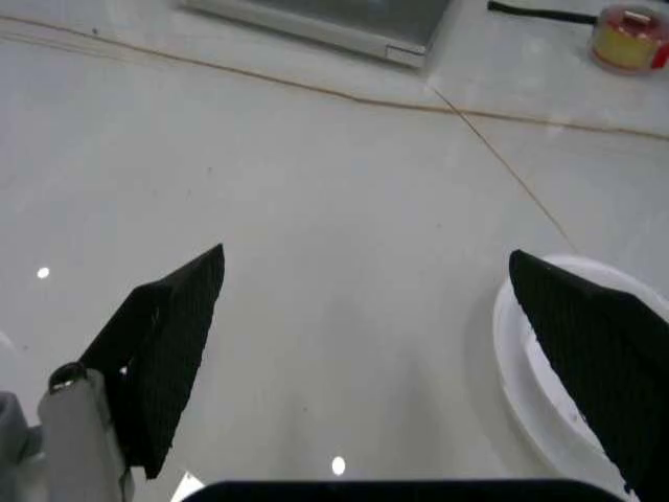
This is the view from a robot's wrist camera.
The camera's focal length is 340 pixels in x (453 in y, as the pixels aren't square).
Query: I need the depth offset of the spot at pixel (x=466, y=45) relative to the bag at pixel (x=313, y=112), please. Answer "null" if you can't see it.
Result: null
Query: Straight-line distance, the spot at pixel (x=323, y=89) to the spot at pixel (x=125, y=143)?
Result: 6.8 inches.
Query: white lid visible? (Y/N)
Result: Y.
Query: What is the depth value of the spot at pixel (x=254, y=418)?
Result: 6.1 inches.
